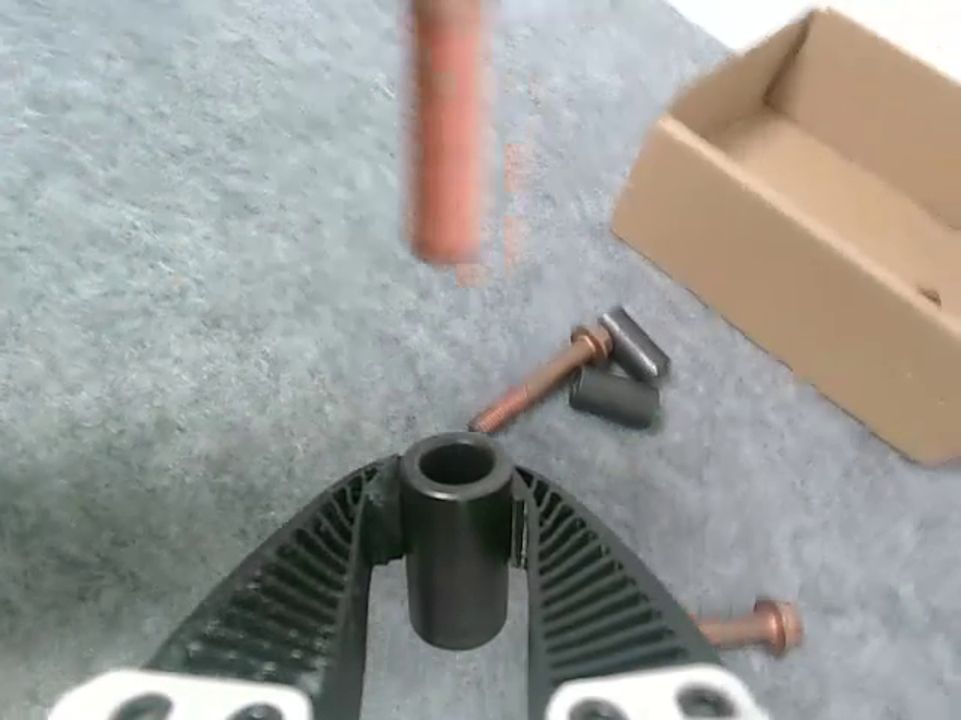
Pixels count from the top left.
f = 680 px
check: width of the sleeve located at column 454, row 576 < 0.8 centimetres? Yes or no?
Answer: No
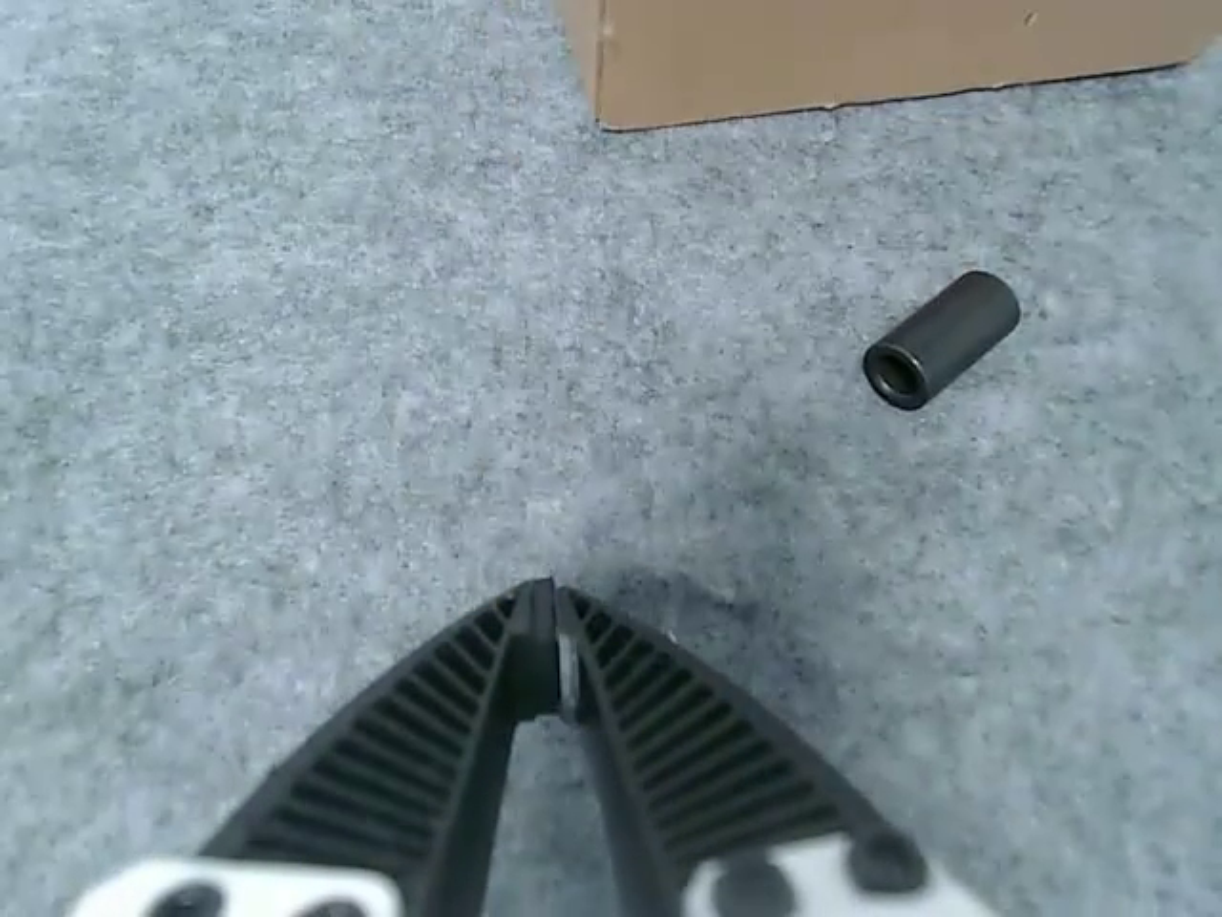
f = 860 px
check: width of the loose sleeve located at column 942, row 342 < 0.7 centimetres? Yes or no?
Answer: No
